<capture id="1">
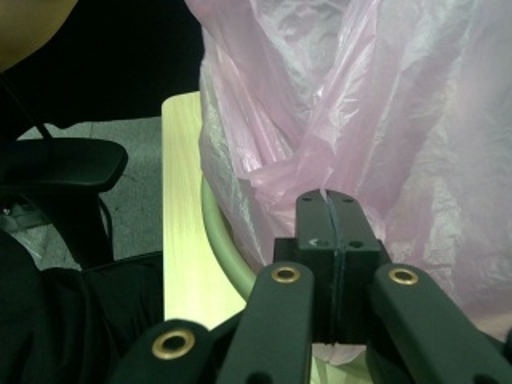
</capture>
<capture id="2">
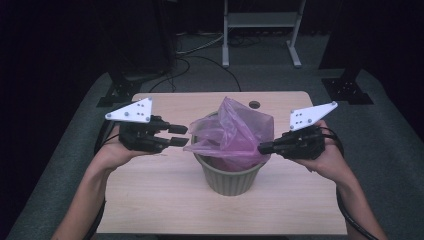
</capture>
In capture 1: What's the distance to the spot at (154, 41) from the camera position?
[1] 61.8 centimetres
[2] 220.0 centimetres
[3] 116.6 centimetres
3
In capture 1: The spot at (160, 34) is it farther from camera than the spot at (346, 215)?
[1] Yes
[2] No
1
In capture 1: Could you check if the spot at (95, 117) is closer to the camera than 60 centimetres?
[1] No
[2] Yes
1
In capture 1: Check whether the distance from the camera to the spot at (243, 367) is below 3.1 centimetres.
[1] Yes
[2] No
2
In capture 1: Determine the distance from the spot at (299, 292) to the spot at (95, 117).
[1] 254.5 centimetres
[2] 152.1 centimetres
2
